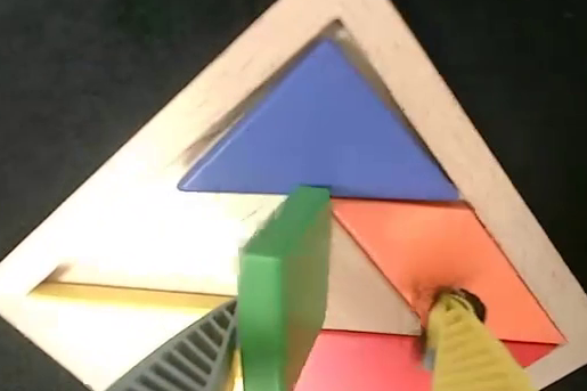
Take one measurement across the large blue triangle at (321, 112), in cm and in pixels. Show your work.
Actual size ≈ 3.1 cm
Opposite edges: (318, 184), (324, 41)
Apparent size = √((324 − 318)² + (184 − 41)²) = 143 px
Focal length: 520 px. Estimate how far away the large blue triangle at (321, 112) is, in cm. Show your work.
Depth = focal length × actual size / apparent size = 520 × 3.1 / 143 = 11.3 cm
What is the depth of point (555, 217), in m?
0.131
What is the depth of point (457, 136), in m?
0.115
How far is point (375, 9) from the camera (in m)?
0.105
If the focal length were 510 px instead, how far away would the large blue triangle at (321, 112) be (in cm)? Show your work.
Depth = focal length × actual size / apparent size = 510 × 3.1 / 143 = 11.1 cm
